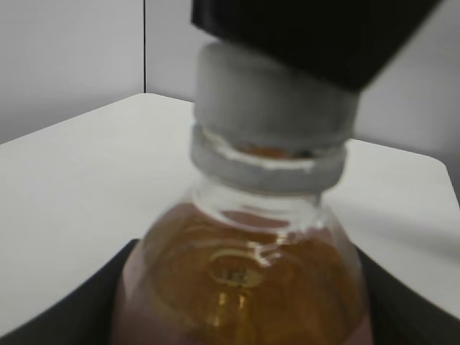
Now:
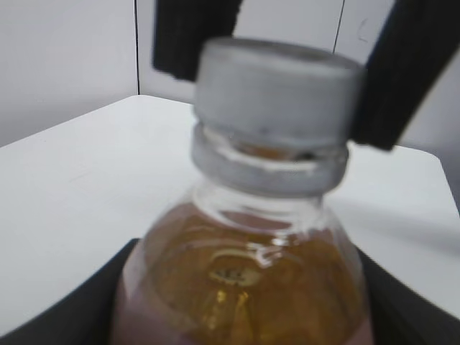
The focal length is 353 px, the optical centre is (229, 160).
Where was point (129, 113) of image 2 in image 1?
[134, 111]
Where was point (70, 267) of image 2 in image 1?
[71, 262]
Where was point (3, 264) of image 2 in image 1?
[5, 258]
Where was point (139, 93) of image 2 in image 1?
[145, 91]
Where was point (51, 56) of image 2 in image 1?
[58, 53]
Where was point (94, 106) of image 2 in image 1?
[99, 103]
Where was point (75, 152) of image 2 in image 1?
[79, 148]
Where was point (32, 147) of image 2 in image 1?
[37, 143]
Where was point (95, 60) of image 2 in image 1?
[101, 57]
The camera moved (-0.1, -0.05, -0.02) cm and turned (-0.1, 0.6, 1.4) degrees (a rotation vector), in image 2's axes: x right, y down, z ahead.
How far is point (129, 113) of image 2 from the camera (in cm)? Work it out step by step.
Same point in image 1: (134, 111)
Lens distortion: small
Without the rotation = (134, 111) rotated by (0.1, -0.6, -1.4) degrees = (129, 113)
Shift in x = 129 - 129 = 0 px, too small to triangulate
Depth by eye: about 62.3 cm
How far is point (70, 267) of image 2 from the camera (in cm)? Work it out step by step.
Same point in image 1: (71, 262)
Lens distortion: small
Without the rotation = (71, 262) rotated by (0.1, -0.6, -1.4) degrees = (69, 266)
Shift in x = 69 - 70 = -1 px, too small to triangulate
Depth by eye: about 28.6 cm
